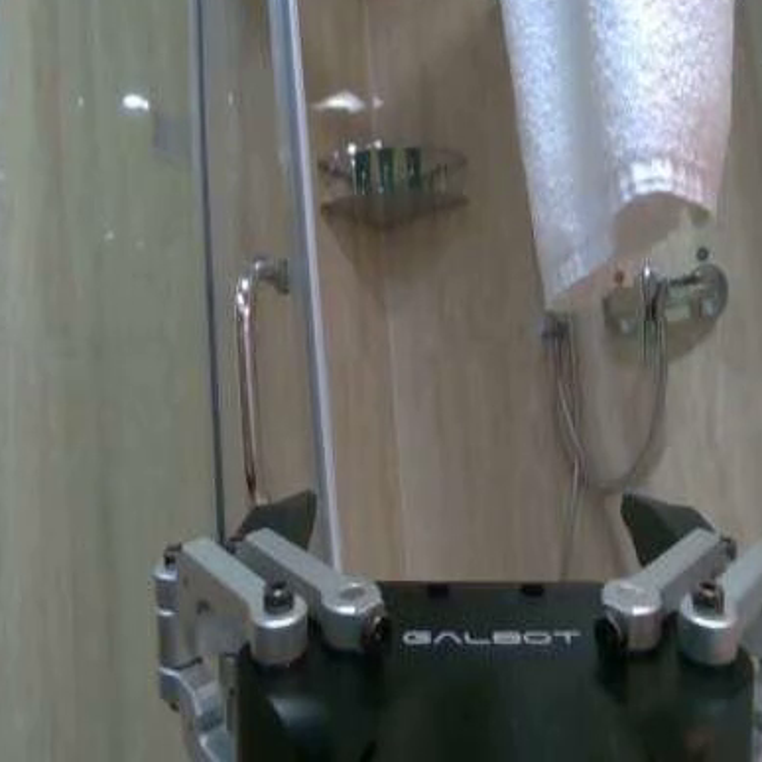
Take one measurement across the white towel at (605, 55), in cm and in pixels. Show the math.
Real size ≈ 13.8 cm
Edge pixels: (512, 63), (732, 46)
Size in the image = √((732 - 512)² + (63 - 46)²) = 221 px
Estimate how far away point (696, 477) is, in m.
1.07
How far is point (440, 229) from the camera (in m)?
1.34
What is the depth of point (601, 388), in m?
1.16
